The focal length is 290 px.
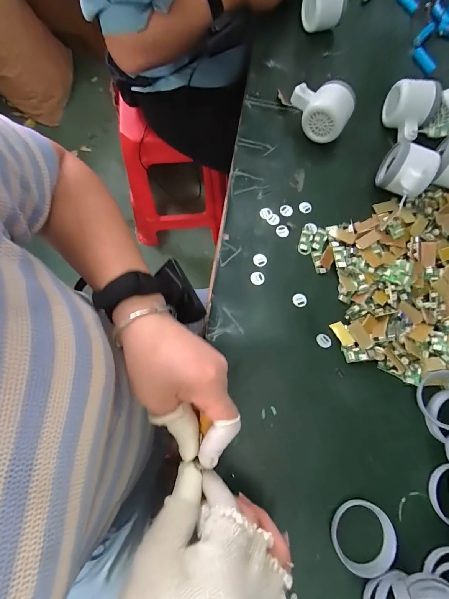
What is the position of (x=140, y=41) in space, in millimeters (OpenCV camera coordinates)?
(-133, -408, 462)

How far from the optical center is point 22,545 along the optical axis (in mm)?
164

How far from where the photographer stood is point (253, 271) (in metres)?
0.368

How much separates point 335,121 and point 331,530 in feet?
1.623

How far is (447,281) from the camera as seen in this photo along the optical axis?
36.4cm

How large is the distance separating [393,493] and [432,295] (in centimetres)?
23.1

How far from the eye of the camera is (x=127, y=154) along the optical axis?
2.784 feet

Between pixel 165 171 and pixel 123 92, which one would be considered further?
pixel 165 171

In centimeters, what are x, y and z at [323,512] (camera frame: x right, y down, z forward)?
(9.9, 21.4, 29.3)

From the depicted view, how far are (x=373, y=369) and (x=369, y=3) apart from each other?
2.459ft

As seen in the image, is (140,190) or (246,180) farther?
(140,190)

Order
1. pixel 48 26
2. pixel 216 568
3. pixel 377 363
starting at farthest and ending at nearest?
pixel 48 26
pixel 377 363
pixel 216 568

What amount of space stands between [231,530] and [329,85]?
520 millimetres

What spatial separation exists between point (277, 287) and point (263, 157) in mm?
202

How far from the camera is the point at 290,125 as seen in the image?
0.453 m

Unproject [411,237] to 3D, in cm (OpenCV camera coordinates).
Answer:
(24.7, -8.1, 38.5)

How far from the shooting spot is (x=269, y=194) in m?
0.407

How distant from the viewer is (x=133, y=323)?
0.782ft

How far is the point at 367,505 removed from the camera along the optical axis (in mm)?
292

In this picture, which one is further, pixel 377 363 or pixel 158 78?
pixel 158 78

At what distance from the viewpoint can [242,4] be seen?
0.531m

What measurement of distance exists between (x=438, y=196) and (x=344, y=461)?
379 mm

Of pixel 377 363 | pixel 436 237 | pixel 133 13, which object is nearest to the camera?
pixel 377 363
